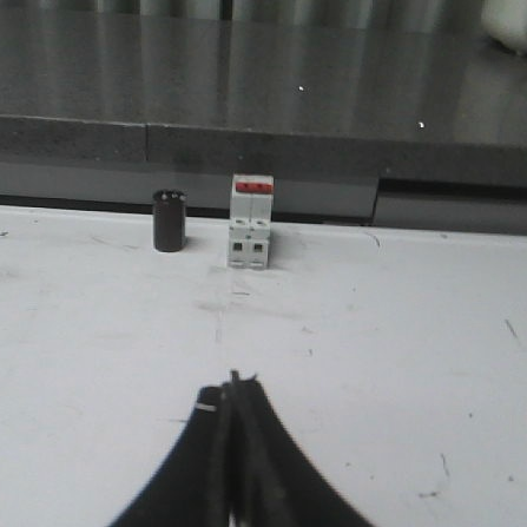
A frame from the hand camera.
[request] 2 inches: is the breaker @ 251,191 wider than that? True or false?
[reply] False
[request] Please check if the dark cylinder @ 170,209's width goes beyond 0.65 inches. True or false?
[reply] True
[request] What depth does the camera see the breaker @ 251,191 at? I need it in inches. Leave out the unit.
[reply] 19.1
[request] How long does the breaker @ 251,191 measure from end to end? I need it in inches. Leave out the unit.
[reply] 3.1
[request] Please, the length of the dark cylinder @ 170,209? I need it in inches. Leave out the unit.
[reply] 2.2
